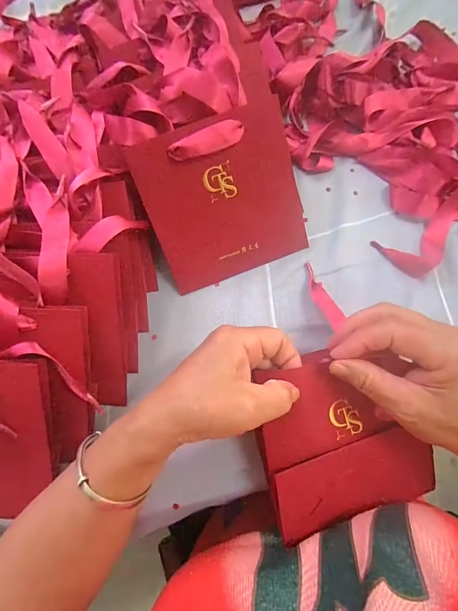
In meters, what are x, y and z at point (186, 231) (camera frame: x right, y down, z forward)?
(-0.040, -0.069, 0.299)

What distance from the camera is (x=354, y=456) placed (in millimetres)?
250

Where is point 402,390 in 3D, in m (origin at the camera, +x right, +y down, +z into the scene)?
(0.113, 0.056, 0.210)

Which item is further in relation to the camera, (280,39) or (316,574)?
(280,39)

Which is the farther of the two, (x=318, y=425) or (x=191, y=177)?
(x=191, y=177)

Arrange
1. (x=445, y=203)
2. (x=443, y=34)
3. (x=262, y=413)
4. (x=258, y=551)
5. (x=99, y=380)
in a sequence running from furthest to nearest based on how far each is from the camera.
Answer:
(x=443, y=34), (x=445, y=203), (x=99, y=380), (x=258, y=551), (x=262, y=413)

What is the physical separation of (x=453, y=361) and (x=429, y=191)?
21.3 cm

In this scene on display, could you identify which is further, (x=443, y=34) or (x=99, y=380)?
(x=443, y=34)

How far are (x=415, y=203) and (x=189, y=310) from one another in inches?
10.16

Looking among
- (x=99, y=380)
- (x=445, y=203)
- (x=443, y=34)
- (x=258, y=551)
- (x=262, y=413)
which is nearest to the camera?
(x=262, y=413)

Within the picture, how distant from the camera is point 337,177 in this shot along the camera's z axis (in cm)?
35.5

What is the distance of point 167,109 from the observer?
27.9cm

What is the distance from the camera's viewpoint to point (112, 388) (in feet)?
0.912

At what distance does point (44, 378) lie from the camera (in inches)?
10.14

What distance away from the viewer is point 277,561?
0.226 metres

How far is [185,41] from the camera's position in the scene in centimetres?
30.2

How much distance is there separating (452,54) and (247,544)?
581 mm

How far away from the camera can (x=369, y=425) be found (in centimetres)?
25.5

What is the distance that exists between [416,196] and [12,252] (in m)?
0.391

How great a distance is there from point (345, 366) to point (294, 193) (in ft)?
0.617

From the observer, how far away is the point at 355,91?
0.353 m

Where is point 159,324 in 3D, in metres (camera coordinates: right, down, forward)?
(-0.069, 0.019, 0.316)

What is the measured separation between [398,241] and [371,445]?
19.9cm
